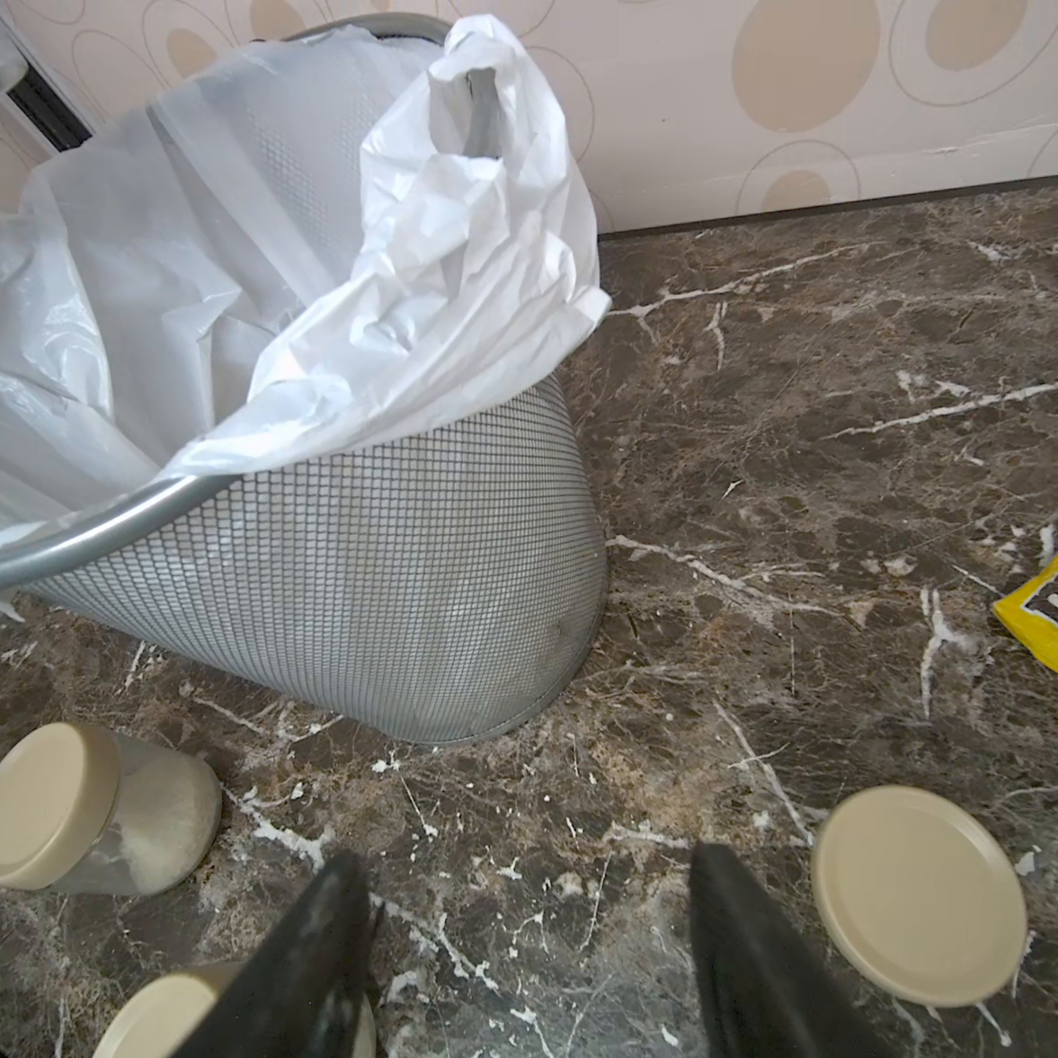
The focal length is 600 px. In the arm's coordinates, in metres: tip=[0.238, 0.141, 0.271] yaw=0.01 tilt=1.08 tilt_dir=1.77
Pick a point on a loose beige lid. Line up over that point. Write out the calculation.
Loose beige lid: pixel (920, 895)
Where the gripper would land: (704, 941)
Gap right in the image ~ 0.098 m
Gap up in the image ~ 0.016 m
Image right, in the arm's axes = (cos(yaw), sin(yaw)) = (cos(0.01), sin(0.01)) = (1.000, 0.010)
Image up, in the arm's axes = (-sin(yaw), cos(yaw)) = (-0.010, 1.000)
Move = gap right * image right + gap up * image up = 0.098 * (1.000, 0.010) + 0.016 * (-0.010, 1.000) = (0.098, 0.017) m
Goal = tip + move = (0.238, 0.141) + (0.098, 0.017) = (0.336, 0.158) m
Length of the move = sqrt(0.098**2 + 0.017**2) = 0.099 m
Lined up to begin with (within 0.02 m)? 0.099 >= 0.02, so no
